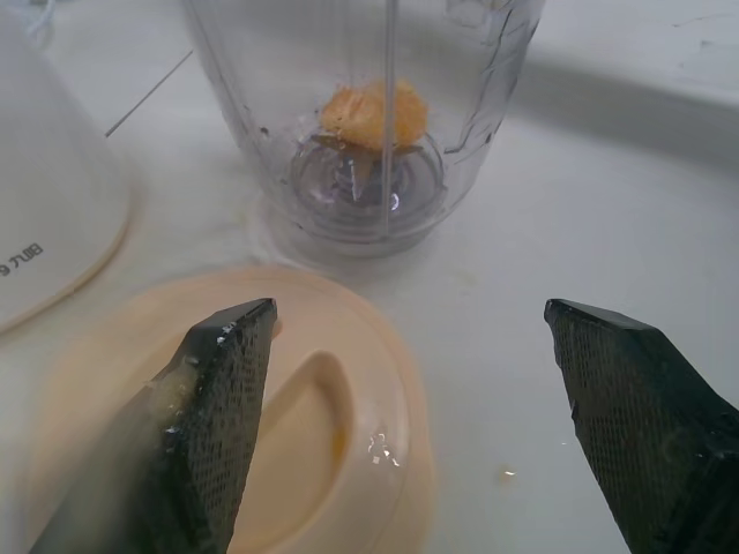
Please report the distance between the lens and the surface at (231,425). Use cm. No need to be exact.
About 7 centimeters.
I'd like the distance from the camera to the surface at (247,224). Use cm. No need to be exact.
About 24 centimeters.
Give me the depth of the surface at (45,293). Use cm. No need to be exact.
About 20 centimeters.
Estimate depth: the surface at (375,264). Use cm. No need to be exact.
About 22 centimeters.
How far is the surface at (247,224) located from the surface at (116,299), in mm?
About 72 millimeters.
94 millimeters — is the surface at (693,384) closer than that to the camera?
Yes.
